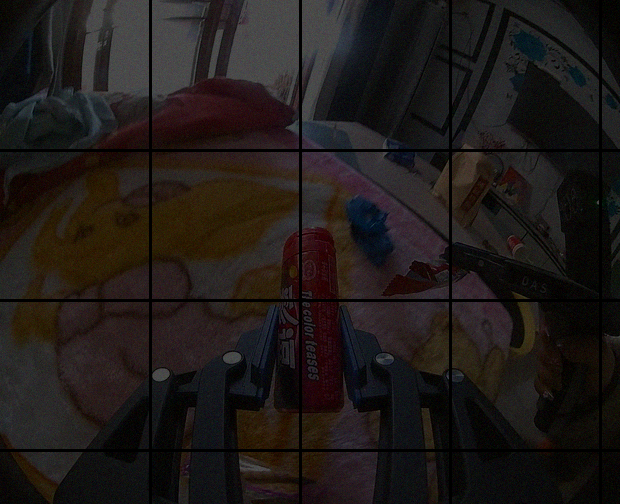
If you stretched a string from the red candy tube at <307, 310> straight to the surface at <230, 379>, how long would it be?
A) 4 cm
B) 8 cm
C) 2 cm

A) 4 cm

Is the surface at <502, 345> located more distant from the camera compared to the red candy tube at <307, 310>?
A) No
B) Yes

B) Yes

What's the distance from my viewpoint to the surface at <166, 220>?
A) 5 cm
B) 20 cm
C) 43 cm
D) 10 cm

B) 20 cm

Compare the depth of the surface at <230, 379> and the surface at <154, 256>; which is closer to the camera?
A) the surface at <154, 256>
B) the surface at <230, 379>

B) the surface at <230, 379>

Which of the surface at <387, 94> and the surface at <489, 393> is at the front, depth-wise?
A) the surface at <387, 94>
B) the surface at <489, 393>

B) the surface at <489, 393>

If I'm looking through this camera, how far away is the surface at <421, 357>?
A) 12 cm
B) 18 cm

B) 18 cm

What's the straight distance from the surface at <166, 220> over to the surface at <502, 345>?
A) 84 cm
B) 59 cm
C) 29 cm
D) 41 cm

D) 41 cm

